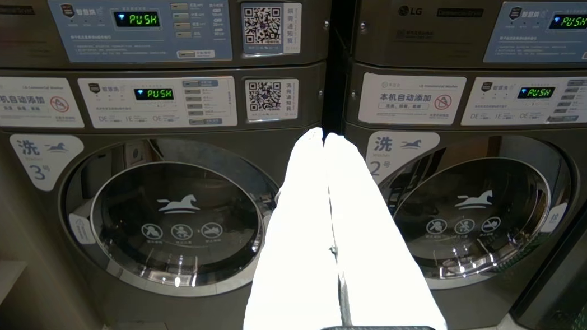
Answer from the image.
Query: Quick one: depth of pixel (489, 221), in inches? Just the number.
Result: 38.2
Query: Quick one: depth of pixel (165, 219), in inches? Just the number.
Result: 35.8
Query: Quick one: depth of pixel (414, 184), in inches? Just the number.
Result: 33.9
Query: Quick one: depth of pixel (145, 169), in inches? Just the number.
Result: 31.8
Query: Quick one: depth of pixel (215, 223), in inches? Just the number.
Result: 36.5
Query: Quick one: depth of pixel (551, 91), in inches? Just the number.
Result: 28.3
